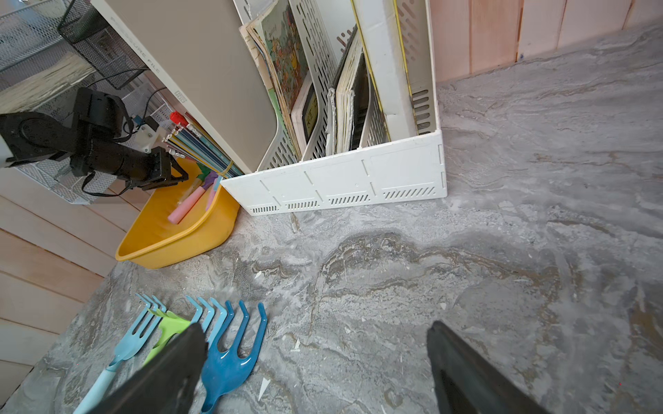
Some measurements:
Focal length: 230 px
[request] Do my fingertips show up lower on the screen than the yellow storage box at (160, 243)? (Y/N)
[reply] Y.
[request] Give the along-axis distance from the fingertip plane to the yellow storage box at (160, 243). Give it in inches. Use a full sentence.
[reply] The fingertips would draw level with the yellow storage box at (160, 243) after a forward move of 10.3 inches.
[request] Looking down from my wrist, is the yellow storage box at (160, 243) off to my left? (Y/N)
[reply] Y
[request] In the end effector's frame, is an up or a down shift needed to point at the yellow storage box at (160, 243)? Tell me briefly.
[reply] It's down in the gripper's frame.
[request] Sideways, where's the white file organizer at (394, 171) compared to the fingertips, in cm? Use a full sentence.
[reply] The lateral offset of the white file organizer at (394, 171) from the gripper fingertips is 9.0 centimeters to the right.
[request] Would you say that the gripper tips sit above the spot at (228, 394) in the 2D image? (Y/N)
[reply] Y.
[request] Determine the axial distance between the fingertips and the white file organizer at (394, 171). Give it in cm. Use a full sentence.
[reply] Measured along the approach axis, the fingertips are short of the white file organizer at (394, 171) by 20.3 centimeters.
